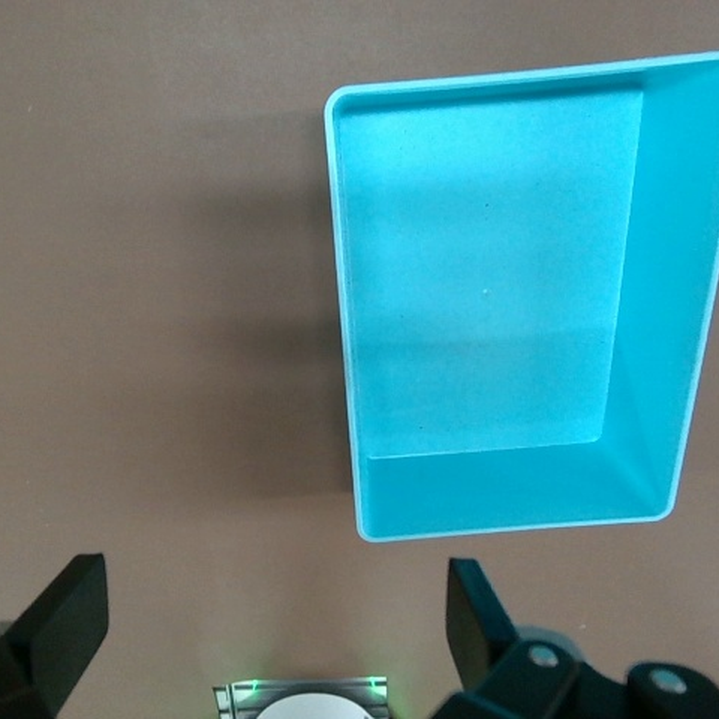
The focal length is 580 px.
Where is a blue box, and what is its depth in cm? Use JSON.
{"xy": [532, 220], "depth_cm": 44.7}
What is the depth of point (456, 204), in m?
0.443
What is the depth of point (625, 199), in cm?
44.1
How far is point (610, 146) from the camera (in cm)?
42.5
